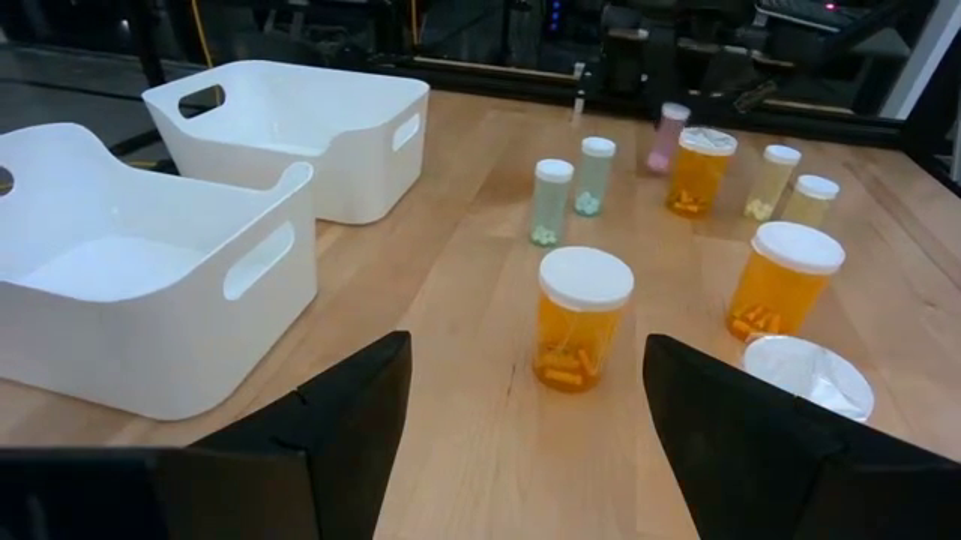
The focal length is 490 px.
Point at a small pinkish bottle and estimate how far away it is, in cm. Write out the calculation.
Position in the image: (676, 113)
Edge pixels: (655, 172), (678, 104)
Size in the image = sqrt((678 - 655)^2 + (172 - 104)^2) = 72 px
True size ≈ 7.2 cm
Depth = focal length * true size / size in the image = 490 * 7.2 / 72 = 49.0 cm
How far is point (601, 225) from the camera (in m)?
0.418
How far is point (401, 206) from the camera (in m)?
0.423
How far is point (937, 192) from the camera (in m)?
0.515
